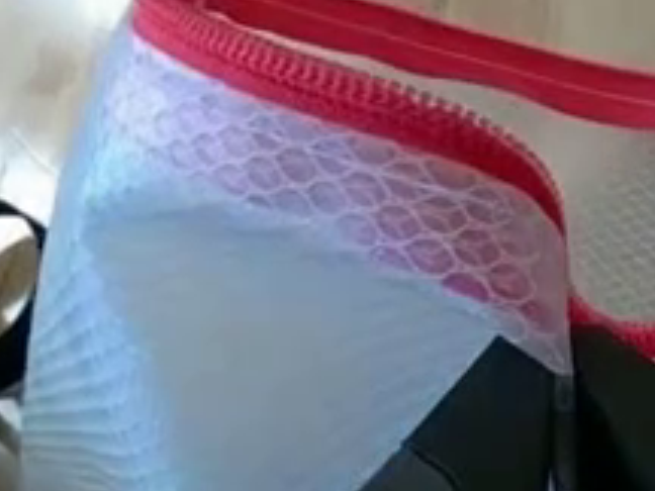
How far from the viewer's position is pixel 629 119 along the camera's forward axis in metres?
0.263

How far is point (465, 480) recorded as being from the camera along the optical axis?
68 mm

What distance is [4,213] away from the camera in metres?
0.402

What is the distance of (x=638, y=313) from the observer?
24.0cm

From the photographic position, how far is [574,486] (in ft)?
0.306

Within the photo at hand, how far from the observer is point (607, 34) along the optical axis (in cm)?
28.1

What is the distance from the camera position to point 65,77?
1.410 feet

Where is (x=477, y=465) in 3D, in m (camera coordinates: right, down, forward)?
(0.011, 0.016, 0.071)

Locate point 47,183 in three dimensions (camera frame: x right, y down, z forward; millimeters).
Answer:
(-108, -25, 404)

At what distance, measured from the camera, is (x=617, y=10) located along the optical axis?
0.283 metres

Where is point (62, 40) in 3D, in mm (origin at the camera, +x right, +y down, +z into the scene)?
(-113, -90, 444)

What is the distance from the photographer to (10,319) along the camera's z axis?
386 mm
